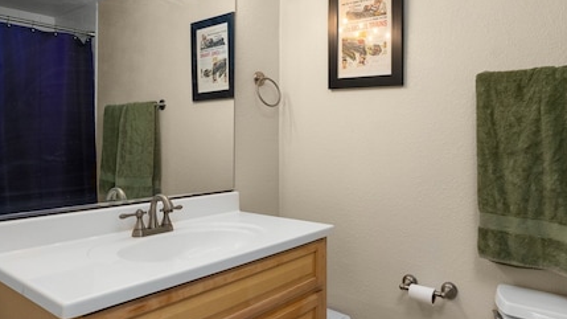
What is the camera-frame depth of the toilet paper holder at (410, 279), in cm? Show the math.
Edge pixels: (400, 280), (458, 291)
Physical size across the line of sight ≈ 23.7 cm
Apparent size = √((458 − 400)² + (291 − 280)²) = 59 px
Focal length ≈ 400 px
Depth = focal length × physical size / apparent size = 400 × 23.7 / 59 = 160.7 cm
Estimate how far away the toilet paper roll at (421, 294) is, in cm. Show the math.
Edge pixels: (407, 291), (435, 298)
Physical size across the line of sight ≈ 11.6 cm
Apparent size = √((435 − 407)² + (298 − 291)²) = 29 px
Depth = focal length × physical size / apparent size = 400 × 11.6 / 29 = 160.0 cm
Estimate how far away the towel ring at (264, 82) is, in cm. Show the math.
Edge pixels: (260, 71), (271, 107)
Physical size across the line of sight ≈ 19.2 cm
Apparent size = √((271 − 260)² + (107 − 71)²) = 38 px
Depth = focal length × physical size / apparent size = 400 × 19.2 / 38 = 202.1 cm
